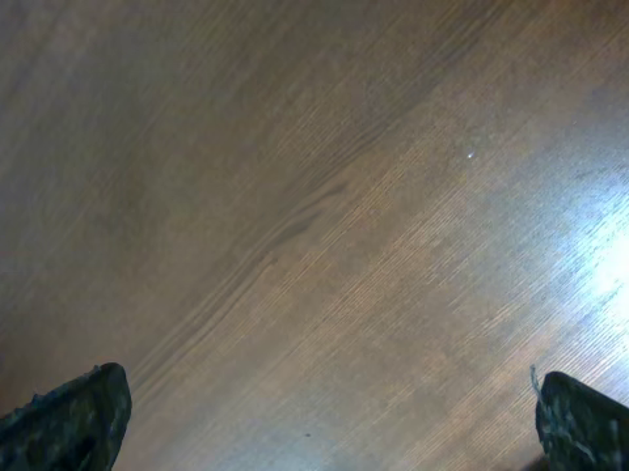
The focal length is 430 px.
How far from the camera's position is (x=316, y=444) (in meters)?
0.43

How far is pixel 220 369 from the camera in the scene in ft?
1.44

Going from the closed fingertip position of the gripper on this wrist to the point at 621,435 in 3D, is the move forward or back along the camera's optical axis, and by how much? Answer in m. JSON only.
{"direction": "back", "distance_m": 0.029}

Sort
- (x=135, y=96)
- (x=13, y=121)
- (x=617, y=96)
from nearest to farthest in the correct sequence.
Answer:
(x=617, y=96) → (x=135, y=96) → (x=13, y=121)

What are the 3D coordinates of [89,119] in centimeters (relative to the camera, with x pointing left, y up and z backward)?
(22.2, 11.5, -43.1)

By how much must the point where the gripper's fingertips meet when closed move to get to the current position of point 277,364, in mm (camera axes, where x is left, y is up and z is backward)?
(42, -94, -332)

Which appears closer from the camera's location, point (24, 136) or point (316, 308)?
point (316, 308)

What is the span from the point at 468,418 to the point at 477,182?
8.81 inches

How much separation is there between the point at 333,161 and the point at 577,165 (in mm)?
211

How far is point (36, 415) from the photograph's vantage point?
71mm

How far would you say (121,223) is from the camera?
439mm

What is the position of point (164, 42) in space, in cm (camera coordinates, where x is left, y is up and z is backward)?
(14.1, 18.2, -40.6)

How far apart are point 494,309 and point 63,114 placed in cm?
46.0

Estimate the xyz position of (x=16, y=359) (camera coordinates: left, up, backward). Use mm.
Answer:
(331, -138, -487)

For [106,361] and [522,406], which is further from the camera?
[106,361]

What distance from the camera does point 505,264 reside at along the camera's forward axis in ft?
1.22

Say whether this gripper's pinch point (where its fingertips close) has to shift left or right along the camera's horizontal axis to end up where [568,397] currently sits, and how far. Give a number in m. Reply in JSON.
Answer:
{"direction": "right", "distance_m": 0.045}

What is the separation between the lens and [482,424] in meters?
0.40

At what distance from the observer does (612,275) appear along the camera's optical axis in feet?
1.17

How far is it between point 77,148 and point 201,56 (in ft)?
0.52

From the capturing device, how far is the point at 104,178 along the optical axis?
1.432 ft

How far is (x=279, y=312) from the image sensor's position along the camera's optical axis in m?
0.42

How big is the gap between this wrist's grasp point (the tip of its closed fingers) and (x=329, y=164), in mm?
312

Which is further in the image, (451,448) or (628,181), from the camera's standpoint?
(451,448)

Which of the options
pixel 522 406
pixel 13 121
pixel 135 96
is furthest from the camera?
pixel 13 121

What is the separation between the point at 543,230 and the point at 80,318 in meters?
0.47

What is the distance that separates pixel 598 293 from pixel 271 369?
0.31 m
